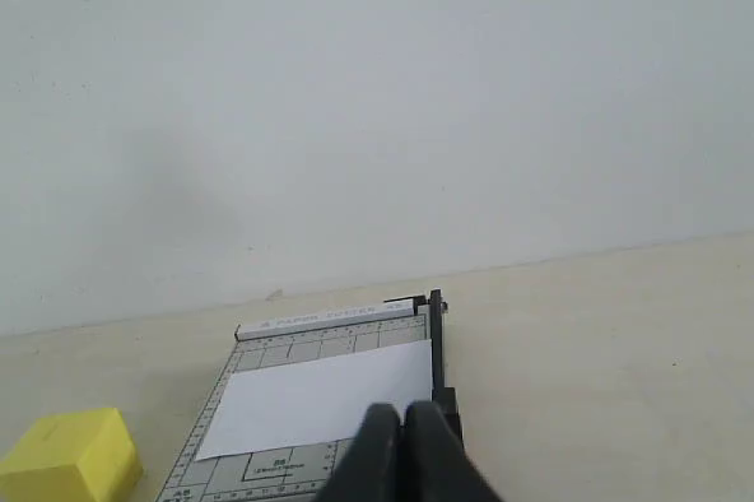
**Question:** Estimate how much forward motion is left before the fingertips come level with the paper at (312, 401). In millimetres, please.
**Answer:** 294

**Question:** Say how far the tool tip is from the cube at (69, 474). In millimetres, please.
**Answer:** 369

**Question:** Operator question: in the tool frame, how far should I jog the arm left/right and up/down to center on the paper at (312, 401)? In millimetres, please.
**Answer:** 63 left, 171 down

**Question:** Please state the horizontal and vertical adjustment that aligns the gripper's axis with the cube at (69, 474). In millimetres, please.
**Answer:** 212 left, 187 down

